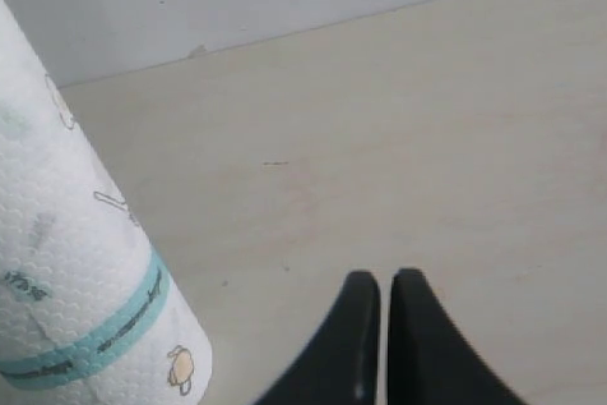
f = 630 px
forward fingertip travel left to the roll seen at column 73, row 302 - 12.2 cm
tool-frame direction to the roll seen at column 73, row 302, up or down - down
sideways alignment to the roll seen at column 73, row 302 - left 12.8 cm
